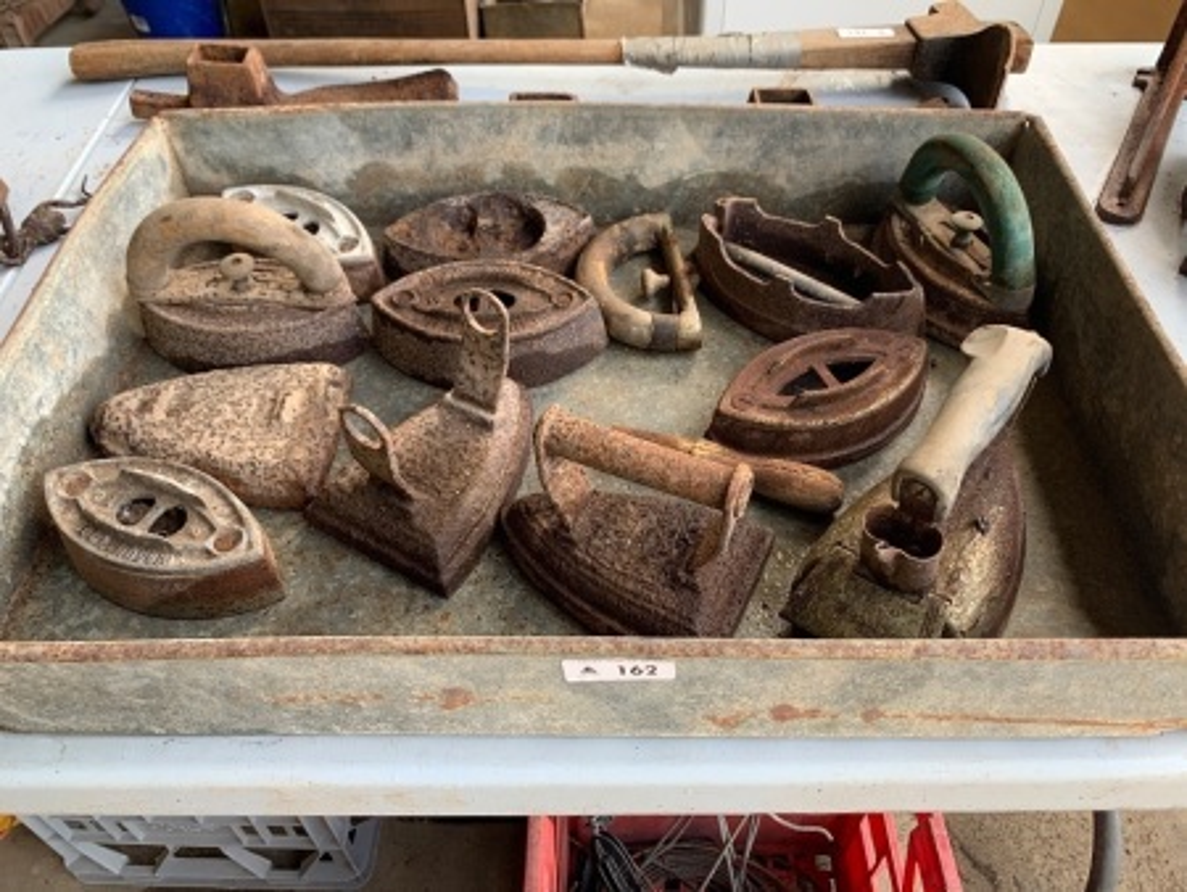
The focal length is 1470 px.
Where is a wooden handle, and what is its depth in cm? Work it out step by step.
Location: (338, 54)
Opposite edges: (75, 59), (618, 48)
Size in pixels = sqrt((618 - 75)^2 + (59 - 48)^2) = 543 px
Real size ≈ 45.7 cm
Depth = focal length * real size / size in pixels = 1470 * 45.7 / 543 = 123.7 cm
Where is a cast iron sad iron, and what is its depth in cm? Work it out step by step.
Location: (935, 518)
Opposite edges: (861, 637), (1040, 339)
Size in pixels = sqrt((1040 - 861)^2 + (637 - 339)^2) = 348 px
Real size ≈ 19.0 cm
Depth = focal length * real size / size in pixels = 1470 * 19.0 / 348 = 80.3 cm
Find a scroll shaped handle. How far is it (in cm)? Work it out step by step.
Location: (230, 230)
Opposite edges: (133, 236), (336, 259)
Size in pixels = sqrt((336 - 133)^2 + (259 - 236)^2) = 204 px
Real size ≈ 12.8 cm
Depth = focal length * real size / size in pixels = 1470 * 12.8 / 204 = 92.2 cm
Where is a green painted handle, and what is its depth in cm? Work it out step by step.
Location: (987, 199)
Opposite edges: (932, 138), (1032, 286)
Size in pixels = sqrt((1032 - 932)^2 + (286 - 138)^2) = 179 px
Real size ≈ 11.6 cm
Depth = focal length * real size / size in pixels = 1470 * 11.6 / 179 = 95.3 cm
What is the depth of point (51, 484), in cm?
84.0
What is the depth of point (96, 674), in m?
0.731
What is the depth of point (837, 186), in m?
1.067
